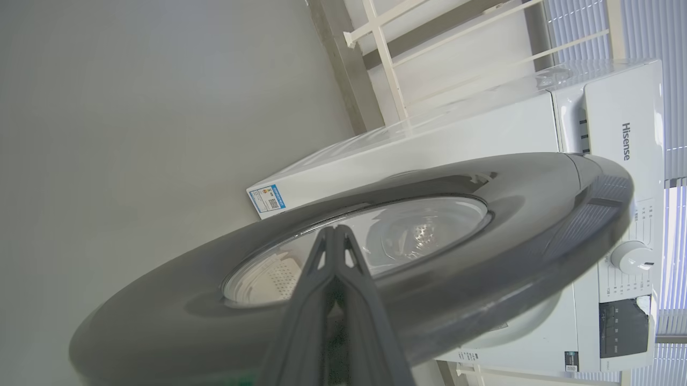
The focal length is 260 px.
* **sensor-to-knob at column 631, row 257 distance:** 15 in
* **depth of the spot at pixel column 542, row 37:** 34 in
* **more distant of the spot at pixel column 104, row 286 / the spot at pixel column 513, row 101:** The spot at pixel column 104, row 286
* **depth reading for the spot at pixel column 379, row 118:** 47 in
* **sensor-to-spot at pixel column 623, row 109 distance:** 12 in
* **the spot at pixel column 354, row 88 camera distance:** 43 in
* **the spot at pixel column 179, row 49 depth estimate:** 24 in
